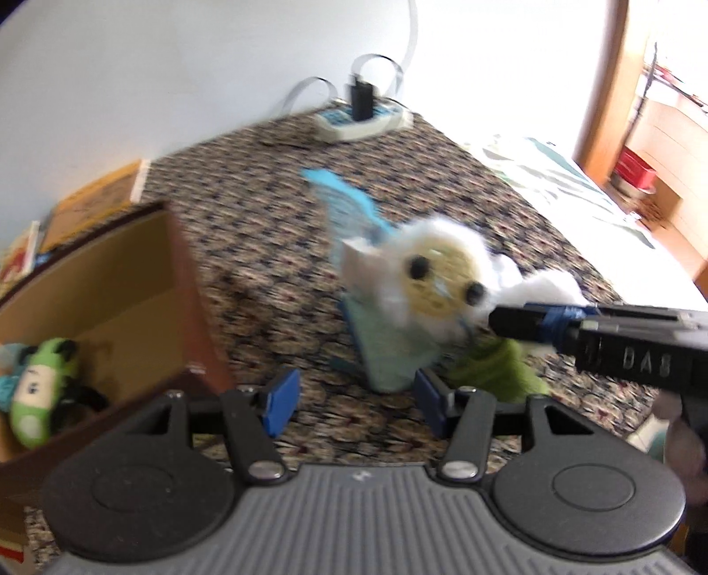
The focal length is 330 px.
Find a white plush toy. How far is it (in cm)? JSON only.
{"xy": [433, 276], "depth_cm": 24.8}
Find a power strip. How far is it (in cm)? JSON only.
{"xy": [332, 124], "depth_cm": 51.9}
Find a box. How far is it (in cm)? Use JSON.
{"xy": [121, 292], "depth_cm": 30.2}
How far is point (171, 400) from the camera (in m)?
0.085
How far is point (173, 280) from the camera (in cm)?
33.0
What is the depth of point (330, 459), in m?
0.231
